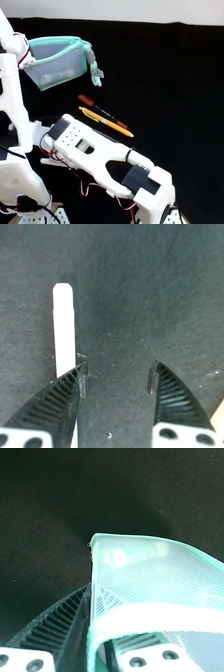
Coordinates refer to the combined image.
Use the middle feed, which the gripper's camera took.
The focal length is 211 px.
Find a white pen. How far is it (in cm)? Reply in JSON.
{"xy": [63, 326], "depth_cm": 15.5}
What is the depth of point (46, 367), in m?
0.162
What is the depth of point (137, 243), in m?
0.144
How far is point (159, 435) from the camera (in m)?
0.075
